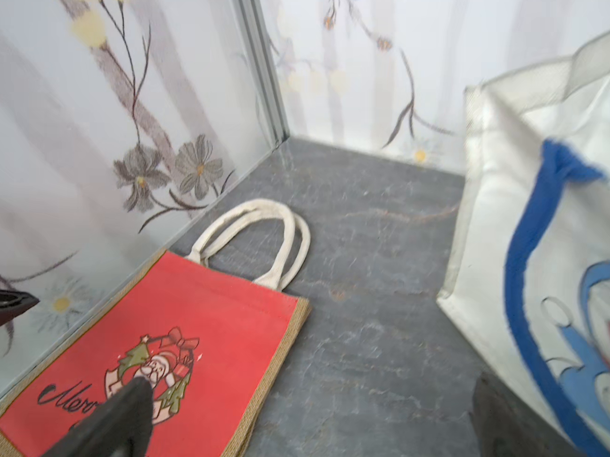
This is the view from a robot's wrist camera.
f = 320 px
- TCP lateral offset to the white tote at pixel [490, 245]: 15 cm to the right
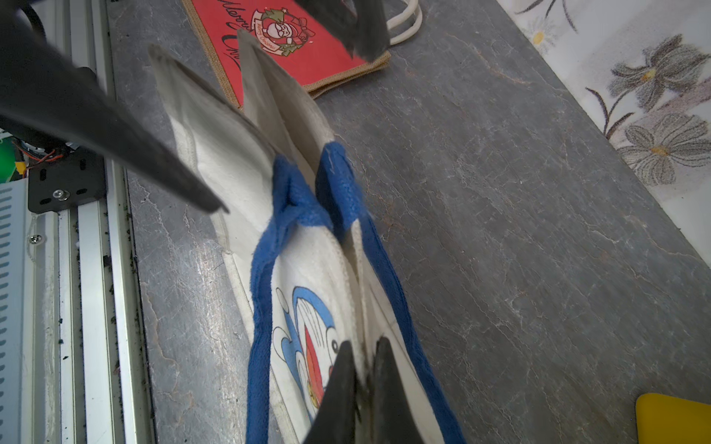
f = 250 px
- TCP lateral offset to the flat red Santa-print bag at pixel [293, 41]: 11 cm to the left
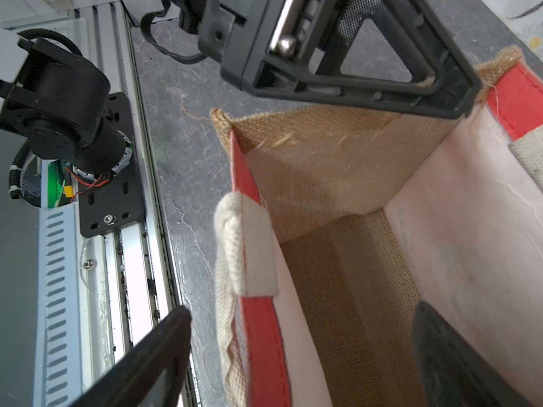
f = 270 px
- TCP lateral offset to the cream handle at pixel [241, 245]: 2 cm to the left
